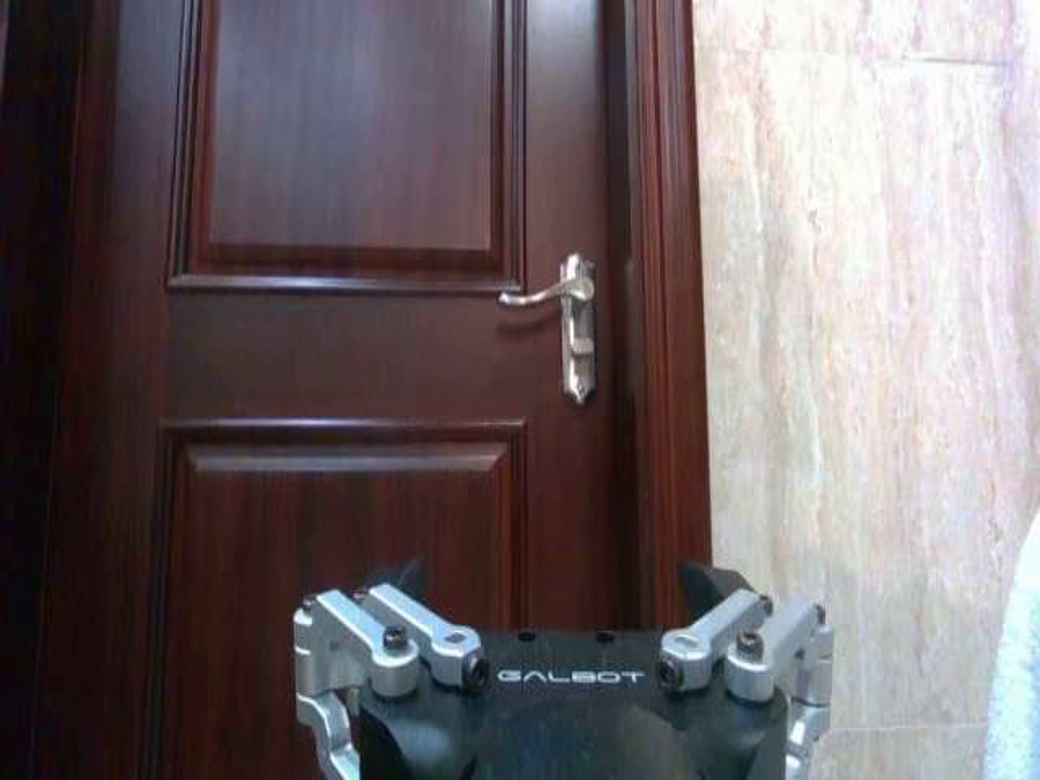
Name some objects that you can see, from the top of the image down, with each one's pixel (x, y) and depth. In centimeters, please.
- silver door handle: [574, 290], 68.5 cm
- brown wooden door: [338, 309], 66.8 cm

